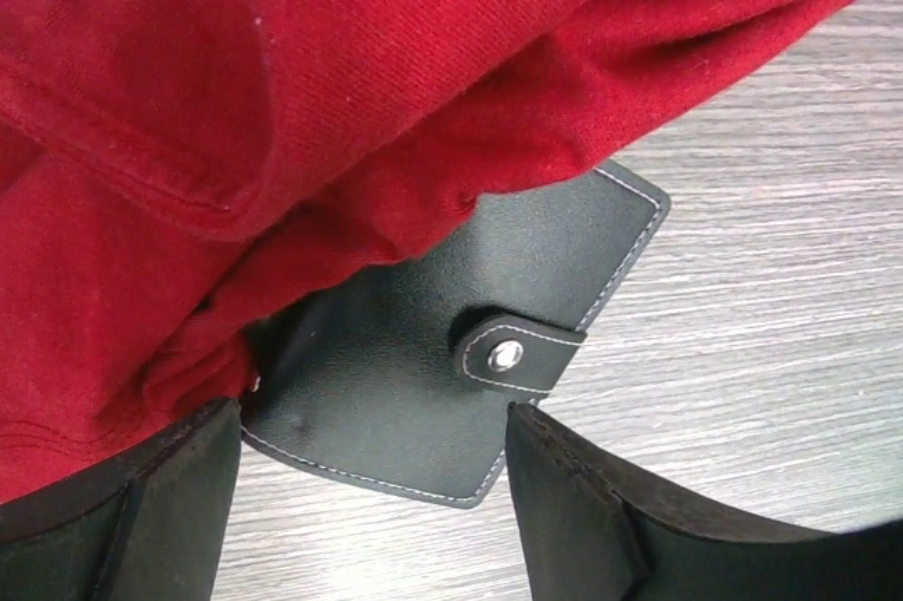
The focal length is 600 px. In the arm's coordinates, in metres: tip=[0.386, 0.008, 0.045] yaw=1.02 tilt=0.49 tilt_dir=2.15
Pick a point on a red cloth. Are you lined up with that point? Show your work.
Red cloth: pixel (179, 155)
Spot straight below the gripper: (365, 395)
Offset right in the image: about -0.037 m
Offset up in the image: about 0.063 m
Image right, in the arm's axes = (cos(yaw), sin(yaw)) = (cos(1.02), sin(1.02)) = (0.523, 0.852)
Image up, in the arm's axes = (-sin(yaw), cos(yaw)) = (-0.852, 0.523)
Move = offset right * image right + offset up * image up = -0.037 * (0.523, 0.852) + 0.063 * (-0.852, 0.523) = (-0.073, 0.001) m
Target = tip + move = (0.386, 0.008) + (-0.073, 0.001) = (0.313, 0.009) m
Distance to move = sqrt((-0.073)^2 + 0.001^2) = 0.073 m
Lined up (within 0.02 m)? 0.073 >= 0.02, so no
